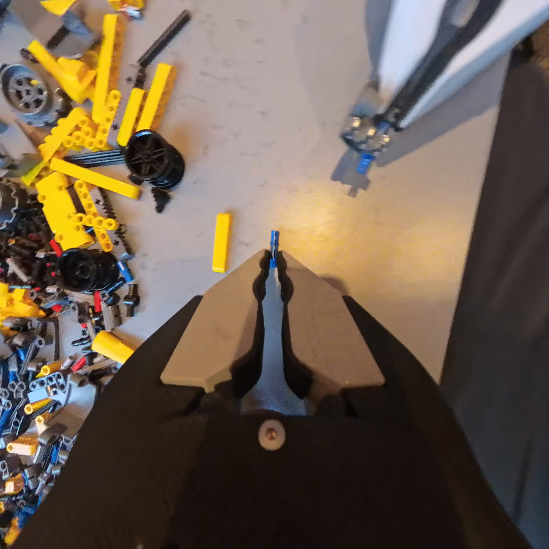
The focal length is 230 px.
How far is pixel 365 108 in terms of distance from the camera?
9.6 centimetres

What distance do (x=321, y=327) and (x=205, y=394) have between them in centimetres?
4.2

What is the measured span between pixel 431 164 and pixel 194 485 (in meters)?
0.180

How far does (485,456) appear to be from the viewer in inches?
8.15

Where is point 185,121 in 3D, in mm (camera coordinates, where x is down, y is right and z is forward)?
(-106, -62, 160)

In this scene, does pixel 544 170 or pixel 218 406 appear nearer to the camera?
pixel 218 406

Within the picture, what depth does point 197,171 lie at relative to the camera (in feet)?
0.526

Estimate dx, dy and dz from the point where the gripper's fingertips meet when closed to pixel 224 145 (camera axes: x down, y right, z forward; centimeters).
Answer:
(-7.3, -3.4, 0.5)

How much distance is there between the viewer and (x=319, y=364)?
6.9 centimetres

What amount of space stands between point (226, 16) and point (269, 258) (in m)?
0.165

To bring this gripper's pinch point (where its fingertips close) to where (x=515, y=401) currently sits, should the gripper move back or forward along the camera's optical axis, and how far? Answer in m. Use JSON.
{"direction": "forward", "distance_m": 0.052}

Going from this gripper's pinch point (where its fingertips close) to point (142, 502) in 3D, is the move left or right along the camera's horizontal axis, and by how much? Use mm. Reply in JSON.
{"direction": "left", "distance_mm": 23}

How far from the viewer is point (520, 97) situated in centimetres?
20.6

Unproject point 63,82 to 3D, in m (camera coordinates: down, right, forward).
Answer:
(-0.134, -0.147, 0.161)

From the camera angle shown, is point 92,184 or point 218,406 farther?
point 92,184

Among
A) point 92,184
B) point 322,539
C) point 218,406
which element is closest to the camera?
point 322,539

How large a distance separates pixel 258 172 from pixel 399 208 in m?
0.094

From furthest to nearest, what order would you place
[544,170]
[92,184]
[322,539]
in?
1. [544,170]
2. [92,184]
3. [322,539]

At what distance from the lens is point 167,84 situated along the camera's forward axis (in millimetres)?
155

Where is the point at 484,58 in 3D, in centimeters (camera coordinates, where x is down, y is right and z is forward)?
(-8.4, 8.2, 9.0)

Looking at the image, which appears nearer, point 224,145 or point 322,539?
point 322,539

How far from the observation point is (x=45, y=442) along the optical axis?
5.99 inches

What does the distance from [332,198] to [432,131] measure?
0.225 feet

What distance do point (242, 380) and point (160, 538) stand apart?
36mm

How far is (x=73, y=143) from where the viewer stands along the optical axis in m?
0.164

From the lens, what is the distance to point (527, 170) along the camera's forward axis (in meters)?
0.202

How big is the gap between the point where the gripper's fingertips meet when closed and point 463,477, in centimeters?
12.6
